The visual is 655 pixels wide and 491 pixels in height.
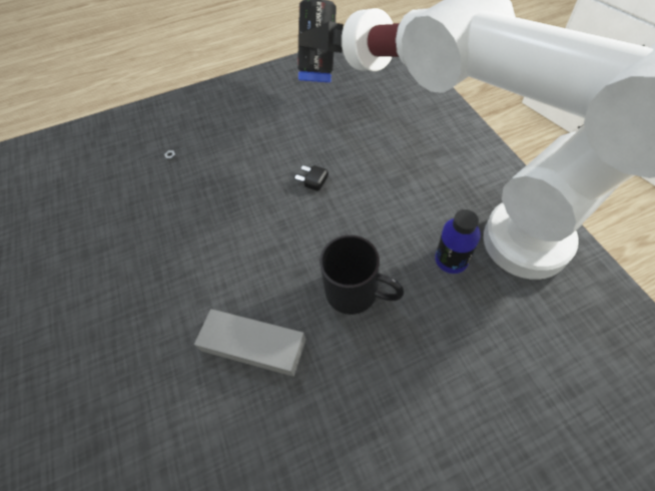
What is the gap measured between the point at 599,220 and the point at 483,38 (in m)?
1.49

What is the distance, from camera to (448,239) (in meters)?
0.53

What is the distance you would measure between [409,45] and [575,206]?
27.2 cm

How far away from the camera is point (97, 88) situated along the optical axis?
225.4 centimetres

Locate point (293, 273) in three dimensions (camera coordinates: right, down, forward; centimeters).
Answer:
(-4.8, 4.0, 60.6)

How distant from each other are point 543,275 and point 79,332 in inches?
25.17

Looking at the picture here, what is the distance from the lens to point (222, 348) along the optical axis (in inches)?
20.79

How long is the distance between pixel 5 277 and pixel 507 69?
2.429ft

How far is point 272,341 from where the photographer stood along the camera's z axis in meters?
0.53

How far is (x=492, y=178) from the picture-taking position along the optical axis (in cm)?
66.8

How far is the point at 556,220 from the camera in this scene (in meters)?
0.46

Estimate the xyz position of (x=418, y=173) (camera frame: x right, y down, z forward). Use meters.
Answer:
(0.153, -0.120, 0.684)

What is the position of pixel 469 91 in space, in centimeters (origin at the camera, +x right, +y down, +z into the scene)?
(72.0, -78.0, 204.2)

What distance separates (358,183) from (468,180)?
18.2 centimetres

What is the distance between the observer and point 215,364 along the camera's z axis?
54.6cm

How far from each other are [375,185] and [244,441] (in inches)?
16.27

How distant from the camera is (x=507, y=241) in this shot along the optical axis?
0.56m

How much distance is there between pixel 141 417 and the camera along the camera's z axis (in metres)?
0.52
